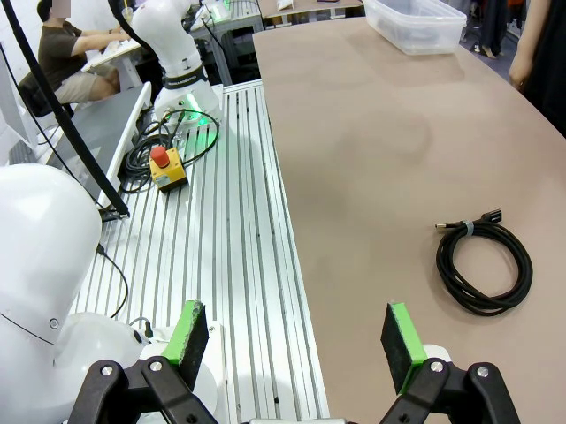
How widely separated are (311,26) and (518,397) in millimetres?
1090

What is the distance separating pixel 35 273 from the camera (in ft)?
0.559

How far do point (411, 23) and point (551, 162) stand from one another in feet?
1.481

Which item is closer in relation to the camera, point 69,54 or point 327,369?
point 327,369

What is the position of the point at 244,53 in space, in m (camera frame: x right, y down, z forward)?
(-0.333, -1.411, 2.455)

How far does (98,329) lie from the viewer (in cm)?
25.6

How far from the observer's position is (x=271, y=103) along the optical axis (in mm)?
637

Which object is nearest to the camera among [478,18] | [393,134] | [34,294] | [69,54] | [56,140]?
[34,294]

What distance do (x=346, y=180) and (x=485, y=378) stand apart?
409 millimetres

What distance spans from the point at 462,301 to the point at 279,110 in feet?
1.574

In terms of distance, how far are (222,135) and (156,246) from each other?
0.366 m

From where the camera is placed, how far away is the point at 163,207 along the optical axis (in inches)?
28.05

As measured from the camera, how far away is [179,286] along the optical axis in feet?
1.880

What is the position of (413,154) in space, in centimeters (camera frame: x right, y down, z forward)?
(21.1, -10.6, 48.5)

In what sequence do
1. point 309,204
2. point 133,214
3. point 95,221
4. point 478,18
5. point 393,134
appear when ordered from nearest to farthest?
1. point 95,221
2. point 309,204
3. point 393,134
4. point 133,214
5. point 478,18

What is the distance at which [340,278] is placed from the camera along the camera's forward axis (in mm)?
376

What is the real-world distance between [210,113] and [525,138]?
825 millimetres

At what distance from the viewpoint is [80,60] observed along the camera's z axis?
1.749m

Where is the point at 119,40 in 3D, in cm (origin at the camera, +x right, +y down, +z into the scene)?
(-109.3, -119.6, 169.4)

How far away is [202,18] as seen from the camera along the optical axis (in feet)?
5.197

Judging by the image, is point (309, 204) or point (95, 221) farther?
point (309, 204)

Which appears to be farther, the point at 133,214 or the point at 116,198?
the point at 133,214

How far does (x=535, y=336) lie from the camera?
0.275m
